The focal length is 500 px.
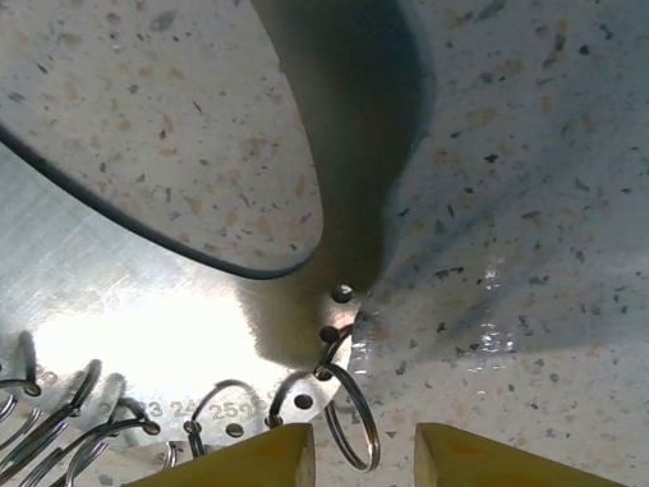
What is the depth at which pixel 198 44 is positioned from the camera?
8.5 cm

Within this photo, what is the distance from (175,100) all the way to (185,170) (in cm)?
1.2

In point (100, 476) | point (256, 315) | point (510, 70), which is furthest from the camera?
point (100, 476)

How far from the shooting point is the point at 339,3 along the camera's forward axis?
0.081m

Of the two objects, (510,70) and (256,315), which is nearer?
(510,70)

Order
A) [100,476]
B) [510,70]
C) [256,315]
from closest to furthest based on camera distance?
[510,70], [256,315], [100,476]

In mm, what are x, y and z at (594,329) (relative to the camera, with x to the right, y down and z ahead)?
(56, 18, 99)

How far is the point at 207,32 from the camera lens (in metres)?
0.084

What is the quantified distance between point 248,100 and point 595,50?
2.30 inches

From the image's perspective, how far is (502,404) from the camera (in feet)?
0.356

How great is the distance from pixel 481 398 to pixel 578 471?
0.134ft

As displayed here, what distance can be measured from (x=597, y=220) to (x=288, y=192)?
2.29 inches

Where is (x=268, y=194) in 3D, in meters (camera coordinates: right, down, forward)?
(-0.010, -0.009, 0.094)

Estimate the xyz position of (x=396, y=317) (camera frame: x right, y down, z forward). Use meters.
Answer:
(0.015, 0.015, 0.102)

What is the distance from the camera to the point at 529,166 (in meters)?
0.088

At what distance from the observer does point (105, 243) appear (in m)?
0.101

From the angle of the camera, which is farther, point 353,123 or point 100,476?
point 100,476

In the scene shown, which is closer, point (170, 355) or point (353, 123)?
point (353, 123)

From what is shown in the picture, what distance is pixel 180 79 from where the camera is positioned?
0.288ft

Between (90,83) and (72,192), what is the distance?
21 mm

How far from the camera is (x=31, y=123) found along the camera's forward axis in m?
0.093

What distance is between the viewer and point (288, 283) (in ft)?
0.331

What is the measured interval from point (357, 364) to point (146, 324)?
4.6 centimetres
